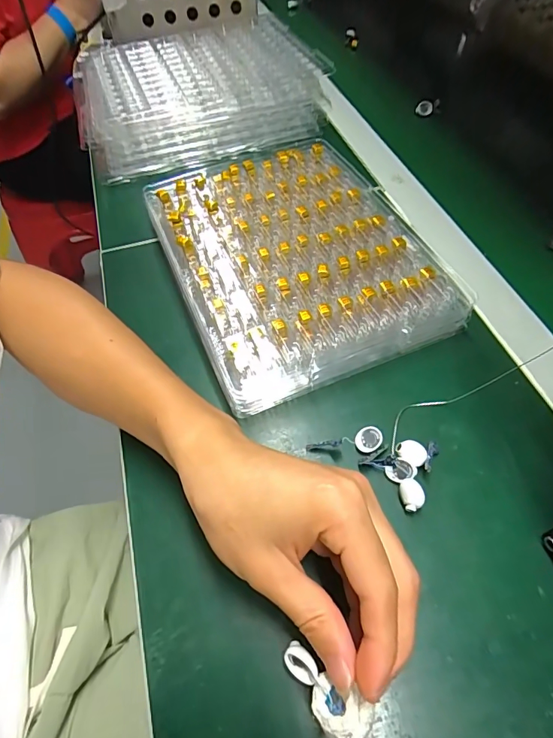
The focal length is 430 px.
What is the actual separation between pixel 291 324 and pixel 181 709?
23.7cm

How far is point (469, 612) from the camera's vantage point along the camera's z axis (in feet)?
0.76

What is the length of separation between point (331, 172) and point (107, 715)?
0.51 m

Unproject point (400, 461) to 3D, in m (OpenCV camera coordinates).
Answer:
(0.079, 0.059, 0.272)

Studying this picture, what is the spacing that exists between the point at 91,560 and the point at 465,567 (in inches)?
13.24

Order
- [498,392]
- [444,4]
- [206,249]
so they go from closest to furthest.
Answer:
1. [498,392]
2. [206,249]
3. [444,4]

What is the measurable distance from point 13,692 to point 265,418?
292mm

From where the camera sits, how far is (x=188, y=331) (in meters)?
0.35

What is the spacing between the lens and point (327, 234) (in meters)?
0.36

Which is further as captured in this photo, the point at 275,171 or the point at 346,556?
the point at 275,171

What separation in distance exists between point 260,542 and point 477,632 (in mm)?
132

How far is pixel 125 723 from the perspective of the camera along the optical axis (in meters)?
0.33

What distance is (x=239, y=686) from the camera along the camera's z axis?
21.6 centimetres

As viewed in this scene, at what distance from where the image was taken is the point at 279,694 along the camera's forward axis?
21.3 cm

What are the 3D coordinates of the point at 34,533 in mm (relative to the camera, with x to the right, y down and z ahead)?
(-250, 170, 436)

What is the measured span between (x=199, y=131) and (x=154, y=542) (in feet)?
1.42

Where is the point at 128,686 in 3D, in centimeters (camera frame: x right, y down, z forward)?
(-12.6, 26.9, 35.6)

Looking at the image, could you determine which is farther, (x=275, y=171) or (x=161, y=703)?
(x=275, y=171)

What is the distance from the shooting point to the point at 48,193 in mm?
954

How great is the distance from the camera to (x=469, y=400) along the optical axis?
30.2 cm

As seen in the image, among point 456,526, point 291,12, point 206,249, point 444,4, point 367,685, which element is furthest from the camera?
point 444,4

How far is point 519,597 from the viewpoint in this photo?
0.23 m
